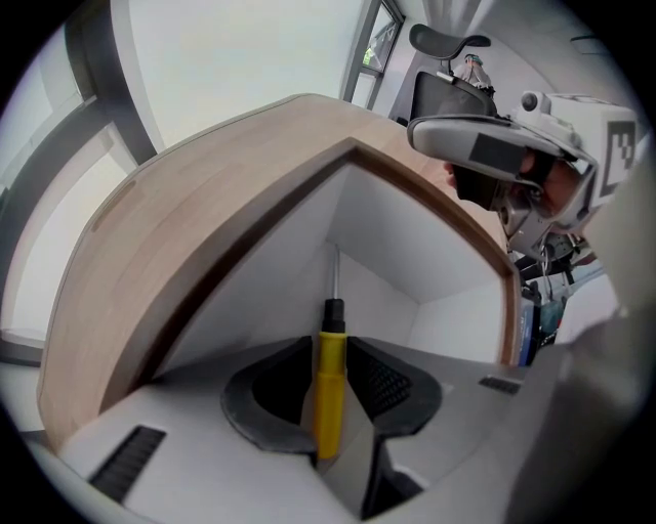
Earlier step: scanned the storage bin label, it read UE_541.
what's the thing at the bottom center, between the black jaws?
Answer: a screwdriver
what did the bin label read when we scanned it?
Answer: UE_541
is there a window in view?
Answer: Yes, there's a window at the top of the view.
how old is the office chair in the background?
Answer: can't tell from the photo
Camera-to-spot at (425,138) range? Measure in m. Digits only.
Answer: 0.074
